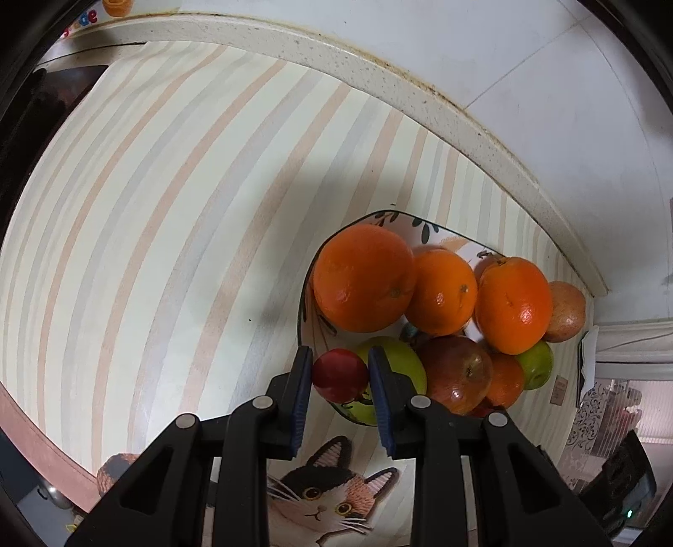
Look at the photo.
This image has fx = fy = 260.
How much distance separates the camera from pixel (154,253) in inches?
=> Estimated at 6 in.
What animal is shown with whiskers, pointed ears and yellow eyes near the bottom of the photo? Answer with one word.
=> Cat
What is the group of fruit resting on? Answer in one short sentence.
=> The fruit is on a white plate with a dark rim.
Depth reading at pixel (251,222) in inches?
=> About 7 in from the camera.
How far is it from pixel (500,202) over to the desk at pixel (168,210) in inches?
=> Looks like 14 in.
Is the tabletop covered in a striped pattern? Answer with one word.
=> Yes
between pixel (500,202) and the desk at pixel (168,210) which is further from camera
=> Pixel (500,202) is the more distant one.
